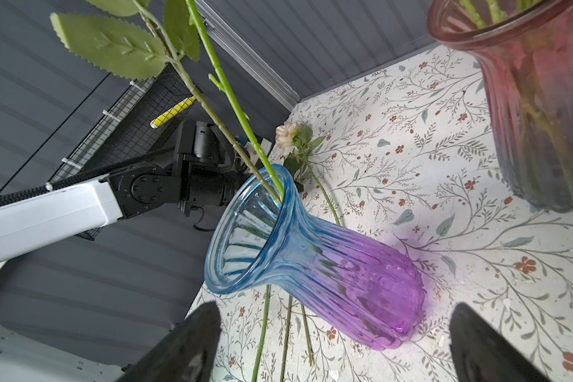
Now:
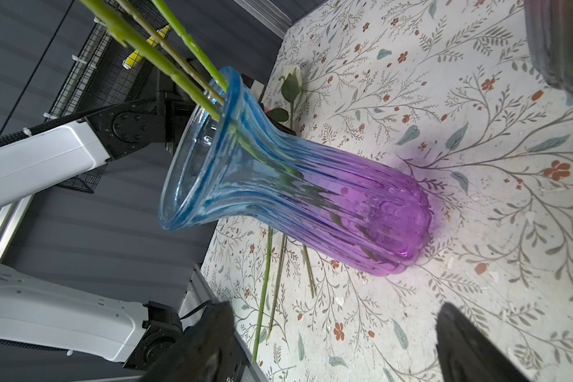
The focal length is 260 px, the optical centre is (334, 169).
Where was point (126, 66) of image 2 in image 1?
[153, 125]
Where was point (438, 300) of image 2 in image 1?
[431, 378]
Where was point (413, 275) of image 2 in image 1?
[408, 351]
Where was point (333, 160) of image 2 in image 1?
[346, 240]
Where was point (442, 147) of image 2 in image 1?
[433, 232]
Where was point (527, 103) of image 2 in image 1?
[500, 206]
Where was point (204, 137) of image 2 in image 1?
[244, 211]
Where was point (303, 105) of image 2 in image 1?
[306, 174]
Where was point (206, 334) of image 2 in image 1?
on the gripper
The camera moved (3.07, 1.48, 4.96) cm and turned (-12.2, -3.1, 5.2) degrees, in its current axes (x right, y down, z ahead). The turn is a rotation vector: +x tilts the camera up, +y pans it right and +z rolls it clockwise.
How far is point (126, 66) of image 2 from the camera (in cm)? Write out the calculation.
In image 1: (153, 125)
Lens distortion: small, but non-square pixels can throw off triangulation
Estimated depth ≈ 49.7 cm
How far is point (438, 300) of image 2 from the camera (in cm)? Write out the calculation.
In image 1: (431, 378)
Lens distortion: small, but non-square pixels can throw off triangulation
Estimated depth ≈ 23.6 cm
